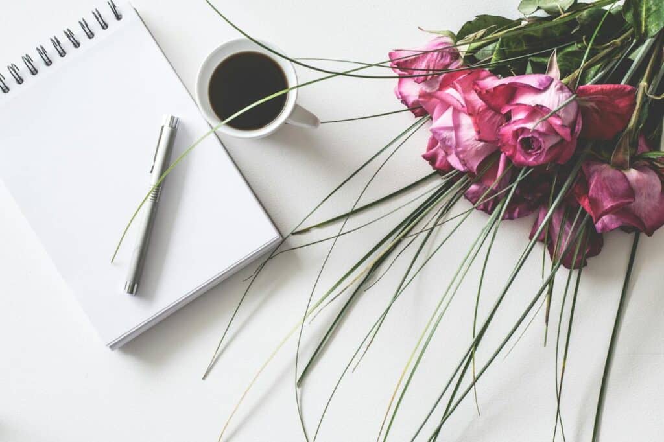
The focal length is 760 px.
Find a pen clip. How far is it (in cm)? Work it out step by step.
Position in the image: (157, 149)
Opposite edges: (150, 174), (163, 126)
Apparent size = sqrt((163 - 150)^2 + (174 - 126)^2) = 50 px
True size: about 3.8 cm
Distance from the camera = focal length * true size / apparent size = 760 * 3.8 / 50 = 57.8 cm
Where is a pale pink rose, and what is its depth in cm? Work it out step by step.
Position in the image: (530, 117)
Opposite edges: (494, 78), (571, 156)
Apparent size = sqrt((571 - 494)^2 + (156 - 78)^2) = 110 px
True size: about 6.6 cm
Distance from the camera = focal length * true size / apparent size = 760 * 6.6 / 110 = 45.6 cm
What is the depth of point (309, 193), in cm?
60.7
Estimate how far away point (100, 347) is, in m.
0.616
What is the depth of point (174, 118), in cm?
59.2
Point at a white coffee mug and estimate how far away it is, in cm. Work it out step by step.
Position in the image: (290, 104)
Opposite edges: (201, 65), (318, 125)
Apparent size = sqrt((318 - 201)^2 + (125 - 65)^2) = 131 px
True size: about 9.6 cm
Distance from the camera = focal length * true size / apparent size = 760 * 9.6 / 131 = 55.7 cm
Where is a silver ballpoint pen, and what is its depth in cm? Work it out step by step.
Position in the image: (151, 201)
Opposite edges: (130, 293), (171, 115)
Apparent size = sqrt((171 - 130)^2 + (293 - 115)^2) = 183 px
True size: about 14.2 cm
Distance from the camera = focal length * true size / apparent size = 760 * 14.2 / 183 = 59.0 cm
